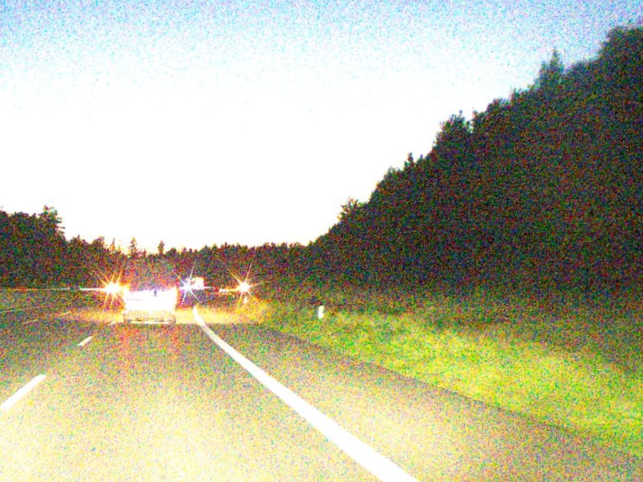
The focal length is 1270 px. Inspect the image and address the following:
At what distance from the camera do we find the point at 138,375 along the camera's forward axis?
22.1 metres

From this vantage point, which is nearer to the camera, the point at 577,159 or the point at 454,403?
the point at 454,403

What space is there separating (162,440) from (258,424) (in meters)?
1.96

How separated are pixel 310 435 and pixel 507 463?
8.28 ft

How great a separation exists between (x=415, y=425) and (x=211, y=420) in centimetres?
236

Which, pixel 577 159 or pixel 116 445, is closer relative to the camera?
pixel 116 445

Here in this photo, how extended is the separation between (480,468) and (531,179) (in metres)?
43.6

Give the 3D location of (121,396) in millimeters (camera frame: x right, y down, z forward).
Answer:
(-2824, 2092, 17762)

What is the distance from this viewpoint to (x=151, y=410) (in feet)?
51.9

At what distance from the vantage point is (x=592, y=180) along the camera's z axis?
145ft

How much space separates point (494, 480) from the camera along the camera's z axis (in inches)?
421

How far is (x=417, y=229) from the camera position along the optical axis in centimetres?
6843

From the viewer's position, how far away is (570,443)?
13.6 meters

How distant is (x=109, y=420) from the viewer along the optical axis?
47.6 feet

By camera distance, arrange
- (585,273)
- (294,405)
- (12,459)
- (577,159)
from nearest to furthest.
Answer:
(12,459) < (294,405) < (585,273) < (577,159)

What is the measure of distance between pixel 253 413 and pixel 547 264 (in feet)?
70.3

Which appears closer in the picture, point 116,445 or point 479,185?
point 116,445

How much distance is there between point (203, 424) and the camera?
14320 millimetres

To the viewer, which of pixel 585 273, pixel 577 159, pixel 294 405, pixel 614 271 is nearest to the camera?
pixel 294 405

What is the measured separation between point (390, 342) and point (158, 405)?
13.2 m

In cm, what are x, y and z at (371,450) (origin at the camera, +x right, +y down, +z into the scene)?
(47, 194, 1242)

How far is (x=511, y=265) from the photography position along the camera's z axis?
36.6 m

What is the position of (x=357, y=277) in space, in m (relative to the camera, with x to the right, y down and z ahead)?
(1.79, 1.79, 66.58)
